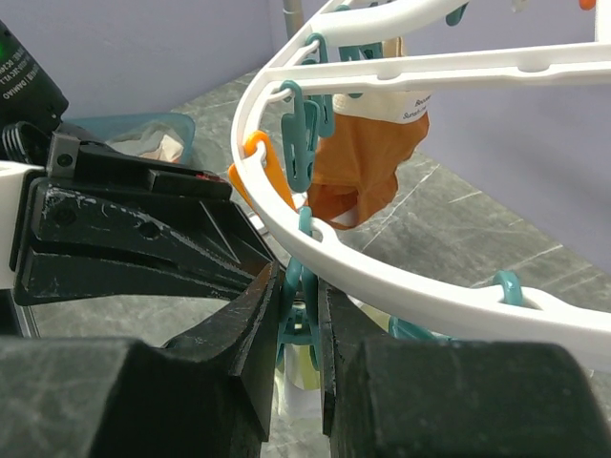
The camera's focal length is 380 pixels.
**Depth comparison between pixel (92, 41) and pixel (545, 205): which is farther?**
pixel (92, 41)

**From where this photo was taken, how far away is pixel (46, 316), in millimetres? Just the number.**
575

**Is pixel (171, 40) nearer to the camera than pixel (73, 42), or the other way round?**
pixel (73, 42)

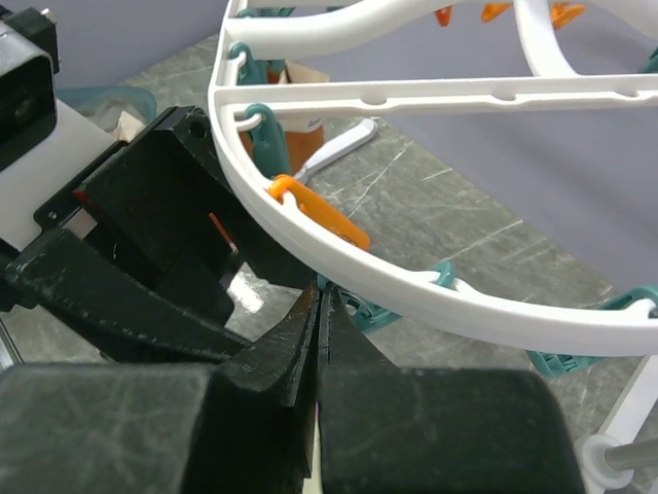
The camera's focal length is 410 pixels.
**Depth comparison between pixel (108, 89) and pixel (307, 472): which is farther?**
pixel (108, 89)

**From where this photo was taken, how far away is pixel (183, 317), in millimetres? Just the number.**
151

**Is pixel (256, 203) nearer to the camera than pixel (416, 345), or the other way round?**
pixel (256, 203)

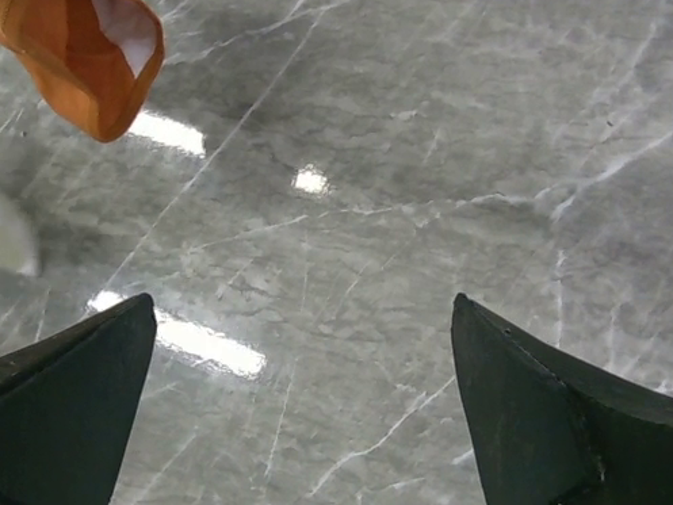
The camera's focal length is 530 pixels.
**Depth comparison between pixel (482, 329) and pixel (402, 482): which is farther?**
pixel (402, 482)

**From where this photo was taken, how far away is pixel (23, 249), in millimetres? Just the number.**
417

